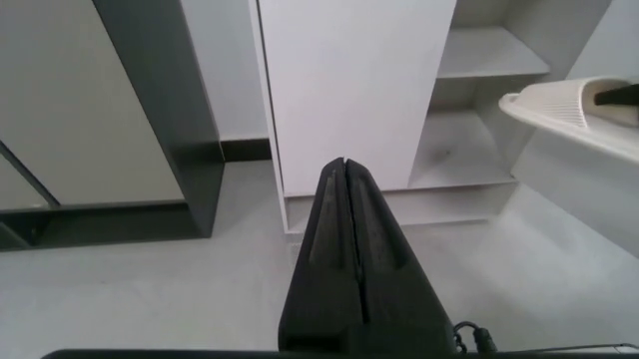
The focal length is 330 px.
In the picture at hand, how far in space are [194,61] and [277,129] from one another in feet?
1.047

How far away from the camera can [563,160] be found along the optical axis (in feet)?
1.948

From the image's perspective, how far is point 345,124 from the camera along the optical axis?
21.96 inches

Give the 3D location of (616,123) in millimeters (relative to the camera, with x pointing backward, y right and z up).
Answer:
(-310, 284, 58)

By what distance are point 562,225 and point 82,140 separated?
1.033m

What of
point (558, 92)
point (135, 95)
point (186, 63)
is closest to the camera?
point (558, 92)

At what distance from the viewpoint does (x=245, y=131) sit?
0.886 meters

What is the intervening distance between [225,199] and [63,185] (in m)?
0.341

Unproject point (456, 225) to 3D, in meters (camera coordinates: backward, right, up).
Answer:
(-0.792, 0.336, -0.103)

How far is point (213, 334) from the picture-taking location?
2.055 ft

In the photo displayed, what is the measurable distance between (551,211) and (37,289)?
3.941ft

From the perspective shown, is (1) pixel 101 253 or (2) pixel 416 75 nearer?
(2) pixel 416 75

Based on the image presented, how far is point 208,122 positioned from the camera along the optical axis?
0.815m

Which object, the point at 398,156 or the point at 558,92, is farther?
the point at 398,156

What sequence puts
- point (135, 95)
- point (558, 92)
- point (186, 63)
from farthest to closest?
point (186, 63), point (135, 95), point (558, 92)

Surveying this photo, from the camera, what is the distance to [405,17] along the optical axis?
1.435 feet

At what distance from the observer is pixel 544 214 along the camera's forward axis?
0.810 meters

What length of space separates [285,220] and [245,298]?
0.599ft

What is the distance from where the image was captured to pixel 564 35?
0.543m

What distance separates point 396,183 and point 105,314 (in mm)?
645

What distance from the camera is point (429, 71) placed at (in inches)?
19.54

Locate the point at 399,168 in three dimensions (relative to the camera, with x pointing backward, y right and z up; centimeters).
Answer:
(-63.8, 15.9, 3.0)

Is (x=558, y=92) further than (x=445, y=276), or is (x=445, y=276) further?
(x=445, y=276)
